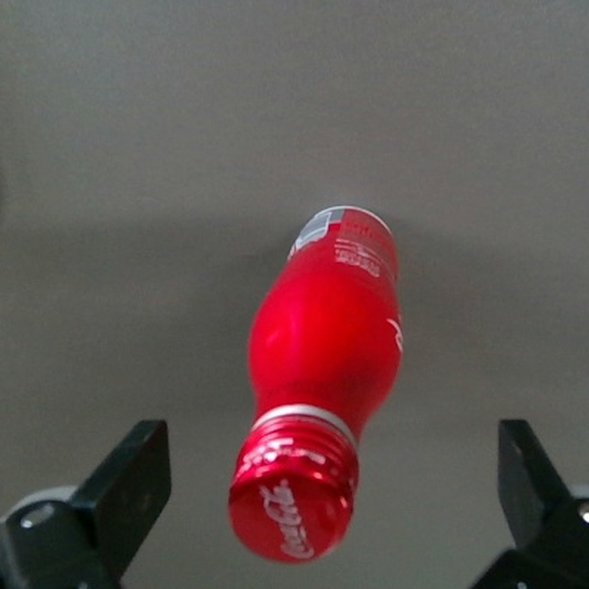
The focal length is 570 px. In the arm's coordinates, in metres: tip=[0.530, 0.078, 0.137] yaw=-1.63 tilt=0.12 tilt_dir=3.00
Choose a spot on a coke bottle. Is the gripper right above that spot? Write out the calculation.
Coke bottle: pixel (324, 354)
Spot straight below the gripper: (327, 431)
Offset right in the picture ≈ 0.001 m
Offset up in the picture ≈ 0.024 m
Picture right, in the arm's axes = (cos(yaw), sin(yaw)) = (cos(-1.63), sin(-1.63)) = (-0.059, -0.998)
Picture up, in the arm's axes = (-sin(yaw), cos(yaw)) = (0.998, -0.059)
Move = offset right × picture right + offset up × picture up = 0.001 × (-0.059, -0.998) + 0.024 × (0.998, -0.059) = (0.024, -0.002) m
Target = tip + move = (0.530, 0.078) + (0.024, -0.002) = (0.554, 0.076) m
Distance to move = √(0.024² + (-0.002)²) = 0.024 m
Lined up (within 0.02 m)? 0.024 ≥ 0.02, so no
